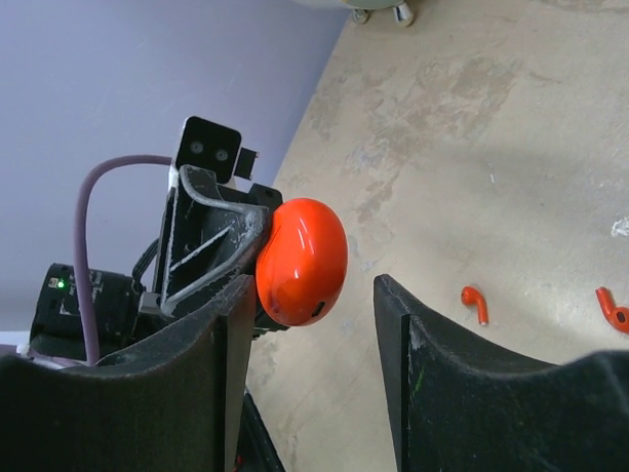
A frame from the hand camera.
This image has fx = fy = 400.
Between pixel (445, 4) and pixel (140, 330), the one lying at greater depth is pixel (445, 4).
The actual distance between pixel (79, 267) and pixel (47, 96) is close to 17.4 inches.
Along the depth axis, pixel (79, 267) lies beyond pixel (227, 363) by 6.2 inches.
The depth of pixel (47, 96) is 22.4 inches.
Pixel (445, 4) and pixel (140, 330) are 18.6 inches apart.
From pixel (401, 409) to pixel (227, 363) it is 1.8 inches.
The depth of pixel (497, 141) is 13.8 inches.
